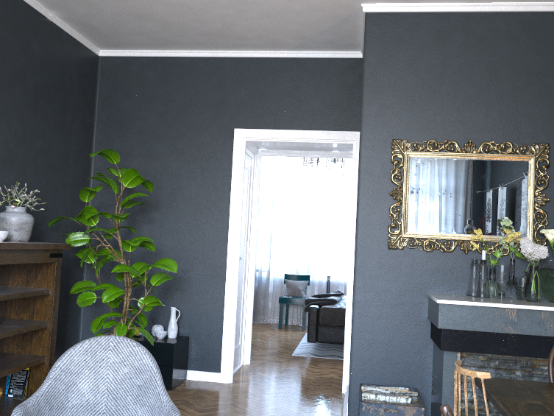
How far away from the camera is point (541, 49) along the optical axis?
14.9 feet

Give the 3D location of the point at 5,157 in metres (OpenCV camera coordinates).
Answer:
(-1.95, -0.36, 4.62)

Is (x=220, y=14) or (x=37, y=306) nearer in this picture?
(x=37, y=306)

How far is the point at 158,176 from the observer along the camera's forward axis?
6014 millimetres

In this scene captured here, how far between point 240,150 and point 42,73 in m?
1.81

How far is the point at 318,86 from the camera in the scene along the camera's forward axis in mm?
5875

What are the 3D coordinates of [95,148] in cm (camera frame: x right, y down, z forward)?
(-172, -56, 611)

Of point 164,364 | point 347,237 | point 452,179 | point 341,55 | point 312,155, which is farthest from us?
point 347,237

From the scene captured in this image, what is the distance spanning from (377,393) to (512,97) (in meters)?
2.21

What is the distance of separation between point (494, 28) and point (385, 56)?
0.76m

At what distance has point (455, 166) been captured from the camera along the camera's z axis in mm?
4546

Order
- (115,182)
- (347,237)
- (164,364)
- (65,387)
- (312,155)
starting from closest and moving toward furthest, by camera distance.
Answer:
(65,387)
(115,182)
(164,364)
(312,155)
(347,237)

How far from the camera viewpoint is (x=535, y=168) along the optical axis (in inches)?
176

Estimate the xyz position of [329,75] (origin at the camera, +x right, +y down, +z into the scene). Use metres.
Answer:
(0.47, -1.19, 5.87)

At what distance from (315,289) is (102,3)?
21.0 feet

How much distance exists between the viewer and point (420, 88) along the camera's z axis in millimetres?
4629

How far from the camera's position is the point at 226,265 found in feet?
19.3

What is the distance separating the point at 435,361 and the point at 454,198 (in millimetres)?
1104

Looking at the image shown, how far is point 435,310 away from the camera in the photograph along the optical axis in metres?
4.11

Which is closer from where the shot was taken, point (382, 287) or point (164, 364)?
point (382, 287)

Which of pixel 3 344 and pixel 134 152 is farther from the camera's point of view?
pixel 134 152

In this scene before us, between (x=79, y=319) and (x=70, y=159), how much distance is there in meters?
1.50

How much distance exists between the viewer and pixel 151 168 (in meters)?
6.03
